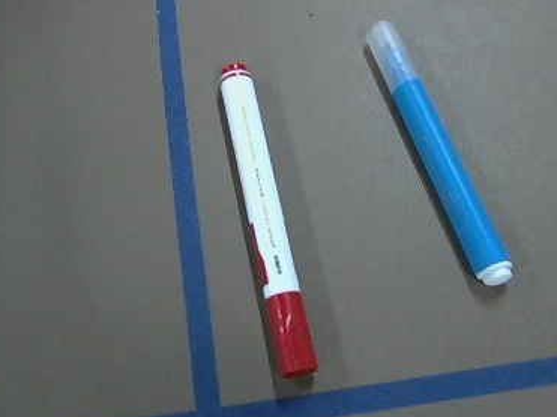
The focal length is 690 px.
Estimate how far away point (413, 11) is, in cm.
35.3
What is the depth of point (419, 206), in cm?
30.5
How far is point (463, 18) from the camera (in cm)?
35.0
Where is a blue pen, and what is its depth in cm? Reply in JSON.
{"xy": [475, 231], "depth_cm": 28.6}
